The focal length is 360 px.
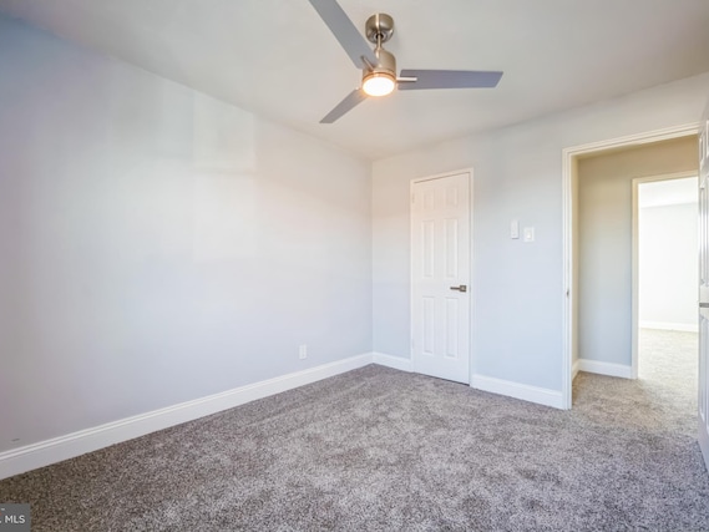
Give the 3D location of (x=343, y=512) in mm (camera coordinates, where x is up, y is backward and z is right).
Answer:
(-1105, -1614, -52)

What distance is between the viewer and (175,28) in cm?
188

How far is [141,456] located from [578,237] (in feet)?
14.3

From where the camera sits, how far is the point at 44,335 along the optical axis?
76.5 inches

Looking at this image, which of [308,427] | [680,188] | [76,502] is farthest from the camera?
[680,188]

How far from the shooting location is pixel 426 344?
372cm

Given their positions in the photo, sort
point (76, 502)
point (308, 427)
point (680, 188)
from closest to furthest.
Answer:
point (76, 502) < point (308, 427) < point (680, 188)

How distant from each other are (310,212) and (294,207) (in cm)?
20

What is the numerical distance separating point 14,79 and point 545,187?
3552 millimetres

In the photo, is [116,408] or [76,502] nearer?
[76,502]

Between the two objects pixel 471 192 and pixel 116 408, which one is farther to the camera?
pixel 471 192

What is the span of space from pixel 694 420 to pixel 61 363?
4.16 meters

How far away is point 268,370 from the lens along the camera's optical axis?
308cm

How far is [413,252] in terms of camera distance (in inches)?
150

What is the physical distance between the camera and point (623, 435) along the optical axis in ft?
7.90

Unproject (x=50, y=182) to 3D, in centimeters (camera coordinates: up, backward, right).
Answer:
(47, -196, -170)

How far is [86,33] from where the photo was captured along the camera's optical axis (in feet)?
6.38

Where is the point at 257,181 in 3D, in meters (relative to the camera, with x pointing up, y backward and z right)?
(0.71, -3.00, -0.82)

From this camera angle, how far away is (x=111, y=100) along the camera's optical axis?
7.19ft

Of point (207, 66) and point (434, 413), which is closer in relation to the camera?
point (207, 66)

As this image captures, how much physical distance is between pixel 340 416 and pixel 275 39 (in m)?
2.47

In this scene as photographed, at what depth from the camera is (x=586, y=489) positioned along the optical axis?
183 cm

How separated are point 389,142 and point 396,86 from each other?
1806 mm
